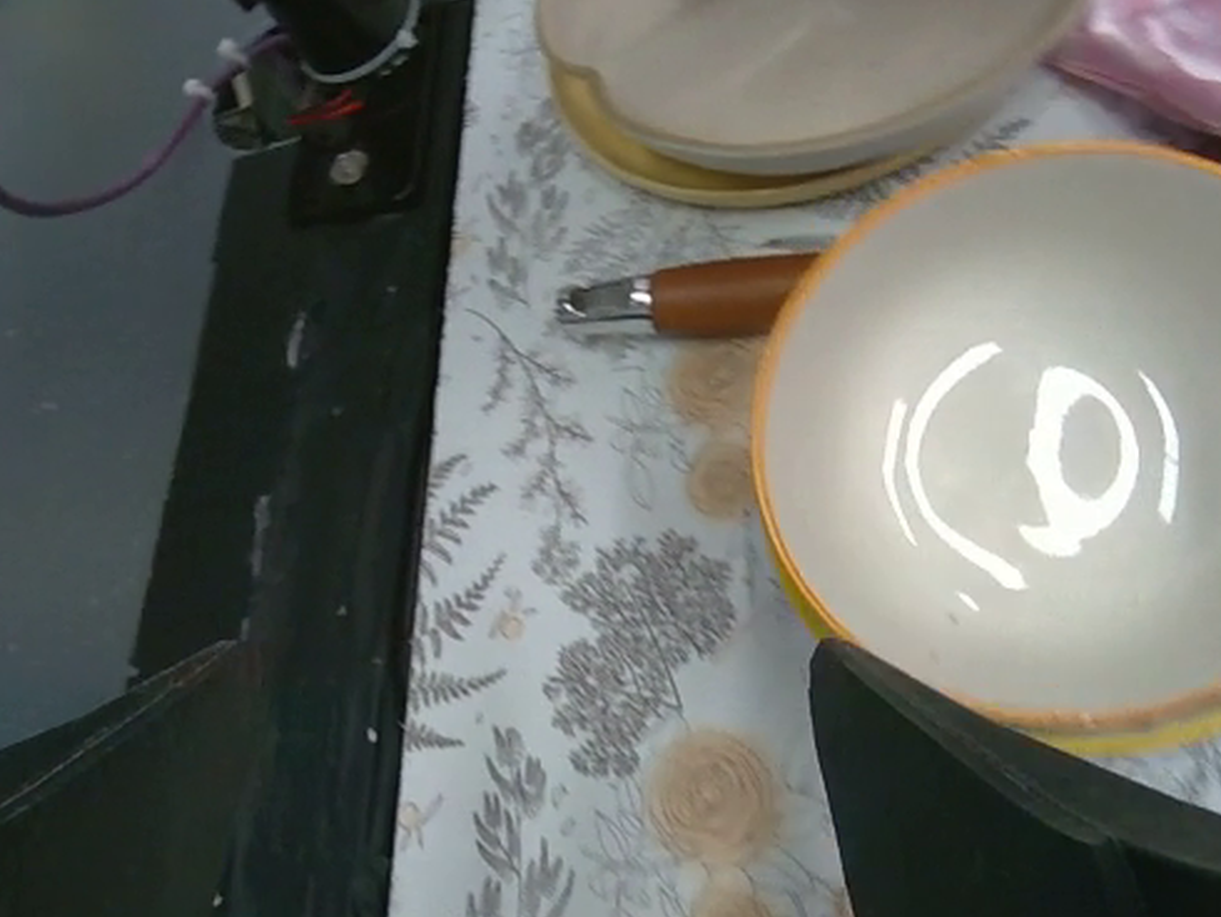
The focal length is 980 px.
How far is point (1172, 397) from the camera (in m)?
0.190
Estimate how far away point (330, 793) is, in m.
0.347
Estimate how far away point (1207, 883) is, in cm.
6.1
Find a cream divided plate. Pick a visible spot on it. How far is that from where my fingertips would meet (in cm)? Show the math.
Where the fingertips would meet: pixel (532, 665), depth ~ 14.9 cm
Cream divided plate: pixel (758, 53), depth ~ 35.8 cm
Ahead = object depth - fingertip depth = 35.8 - 14.9 = 20.9 cm
Right of the fingertips ~ 8.1 cm
Down from the fingertips ~ -19.8 cm
Total distance = sqrt(ahead**2 + right**2 + down**2) = sqrt(20.9**2 + 8.1**2 + (-19.8)**2) = 29.9 cm
